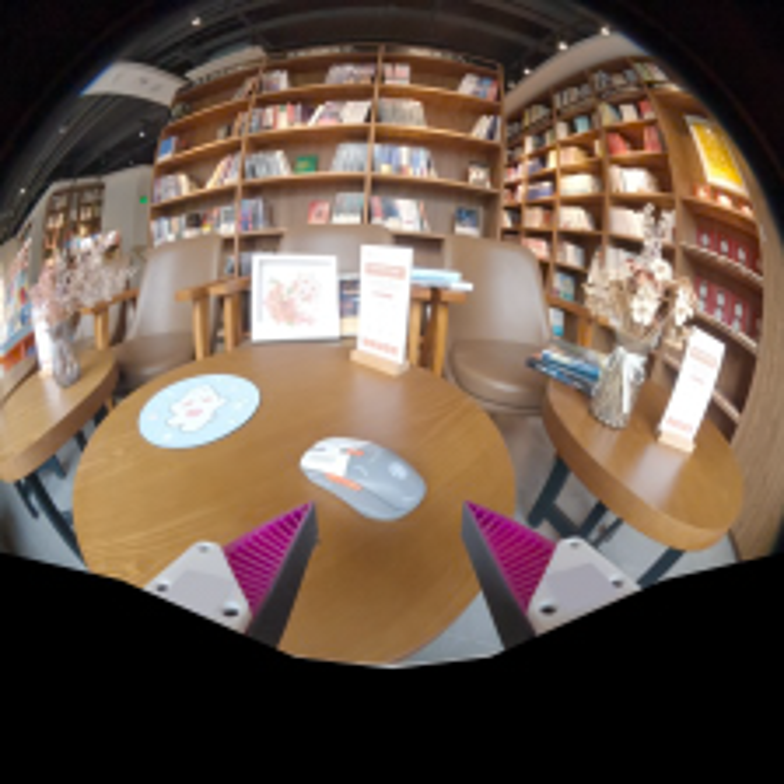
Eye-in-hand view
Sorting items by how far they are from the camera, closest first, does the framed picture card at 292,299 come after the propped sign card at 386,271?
yes
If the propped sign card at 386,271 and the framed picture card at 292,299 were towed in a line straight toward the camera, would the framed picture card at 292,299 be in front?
no
